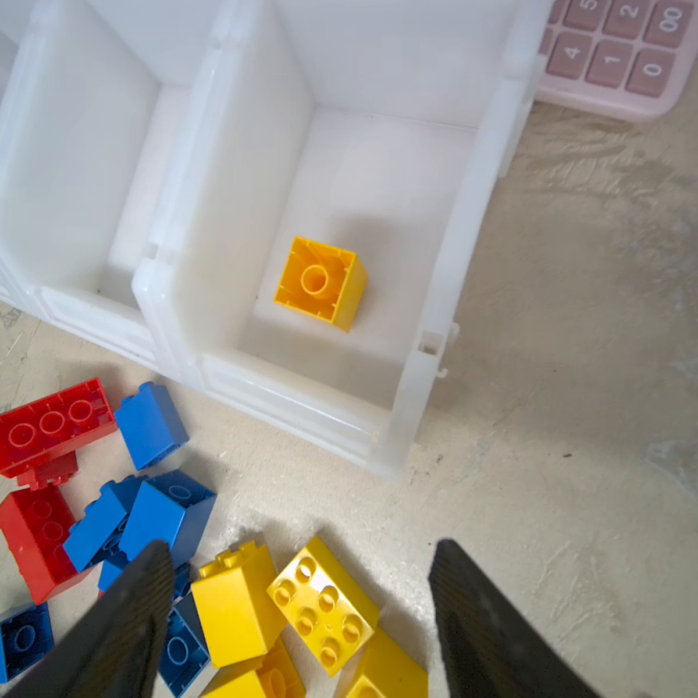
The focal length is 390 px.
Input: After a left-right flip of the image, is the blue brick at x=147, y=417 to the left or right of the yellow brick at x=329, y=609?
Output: Right.
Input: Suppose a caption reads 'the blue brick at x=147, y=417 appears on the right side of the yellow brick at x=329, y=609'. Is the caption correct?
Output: No.
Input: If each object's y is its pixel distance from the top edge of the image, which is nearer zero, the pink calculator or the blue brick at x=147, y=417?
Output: The pink calculator.
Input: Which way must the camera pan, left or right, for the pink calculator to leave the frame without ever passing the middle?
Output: Left.
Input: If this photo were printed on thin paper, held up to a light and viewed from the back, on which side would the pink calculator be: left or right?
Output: Left.
